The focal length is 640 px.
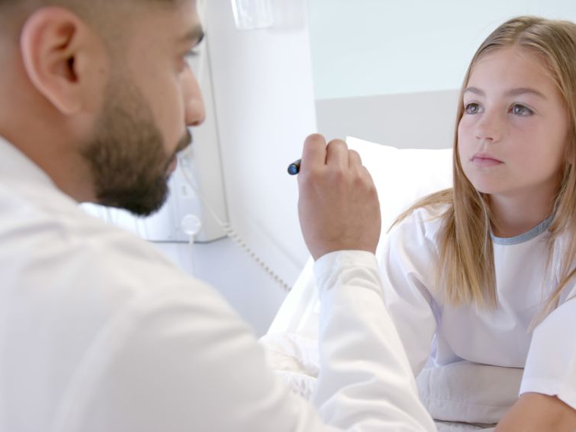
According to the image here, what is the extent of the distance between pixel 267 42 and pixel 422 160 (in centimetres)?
71

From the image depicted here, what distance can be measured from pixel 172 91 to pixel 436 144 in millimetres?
1544

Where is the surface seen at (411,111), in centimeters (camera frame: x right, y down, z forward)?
(40, -34, 202)

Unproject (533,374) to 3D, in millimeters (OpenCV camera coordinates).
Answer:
(379, 246, 971)

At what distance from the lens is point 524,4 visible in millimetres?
1756

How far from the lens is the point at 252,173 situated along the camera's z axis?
7.32ft

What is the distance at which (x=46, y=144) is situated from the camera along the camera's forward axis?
528 mm

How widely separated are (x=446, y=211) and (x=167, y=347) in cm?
97

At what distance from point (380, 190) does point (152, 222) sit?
90cm

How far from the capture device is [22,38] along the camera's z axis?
19.3 inches

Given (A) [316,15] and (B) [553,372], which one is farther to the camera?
(A) [316,15]

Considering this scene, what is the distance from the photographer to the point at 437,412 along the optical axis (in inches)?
45.1

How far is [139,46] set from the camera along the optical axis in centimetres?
55

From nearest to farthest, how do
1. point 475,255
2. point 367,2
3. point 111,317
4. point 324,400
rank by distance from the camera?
point 111,317 < point 324,400 < point 475,255 < point 367,2

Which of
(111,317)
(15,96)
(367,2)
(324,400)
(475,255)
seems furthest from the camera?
(367,2)

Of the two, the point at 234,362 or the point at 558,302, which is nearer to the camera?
the point at 234,362

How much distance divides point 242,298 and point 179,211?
1.27 feet

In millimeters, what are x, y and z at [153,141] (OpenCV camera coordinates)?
(-116, -65, 564)

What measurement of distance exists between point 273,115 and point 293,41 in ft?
0.82

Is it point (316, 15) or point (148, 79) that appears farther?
point (316, 15)

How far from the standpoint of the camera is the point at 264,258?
7.46 ft

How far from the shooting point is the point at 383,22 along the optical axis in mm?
1995

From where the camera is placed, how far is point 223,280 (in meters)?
2.30
